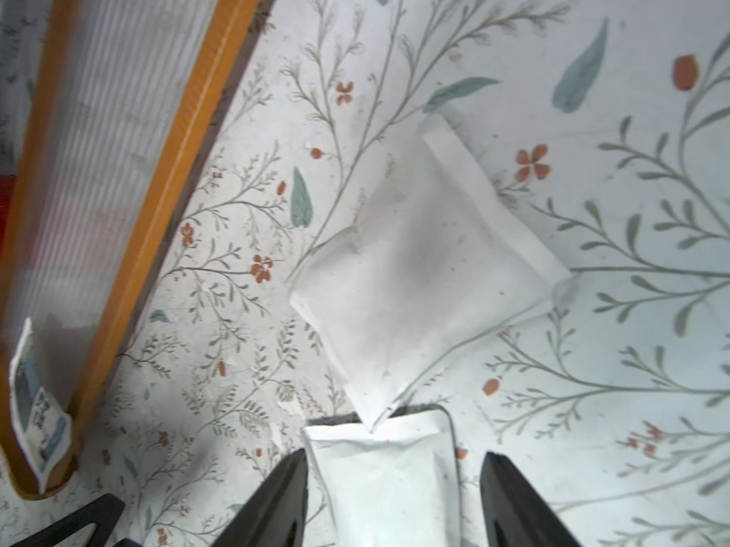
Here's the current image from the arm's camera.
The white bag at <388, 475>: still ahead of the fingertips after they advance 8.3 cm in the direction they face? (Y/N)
N

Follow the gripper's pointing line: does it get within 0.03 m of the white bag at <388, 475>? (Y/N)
N

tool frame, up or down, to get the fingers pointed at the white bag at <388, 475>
down

